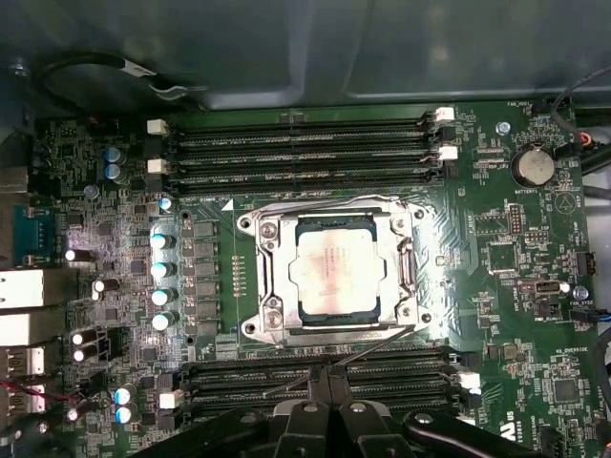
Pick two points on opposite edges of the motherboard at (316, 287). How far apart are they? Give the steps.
Physical size ≈ 28.5 cm
Edge pixels: (71, 296), (590, 277)
Apparent size = √((590 − 71)² + (296 − 277)²) = 519 px
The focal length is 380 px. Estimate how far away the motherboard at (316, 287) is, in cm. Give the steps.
Distance from the camera = focal length × physical size ÷ apparent size = 380 × 28.5 ÷ 519 = 20.9 cm
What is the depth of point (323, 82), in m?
0.189
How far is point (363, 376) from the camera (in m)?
0.198
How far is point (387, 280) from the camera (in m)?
0.199
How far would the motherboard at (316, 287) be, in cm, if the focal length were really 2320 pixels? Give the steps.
Distance from the camera = focal length × physical size ÷ apparent size = 2320 × 28.5 ÷ 519 = 127.4 cm
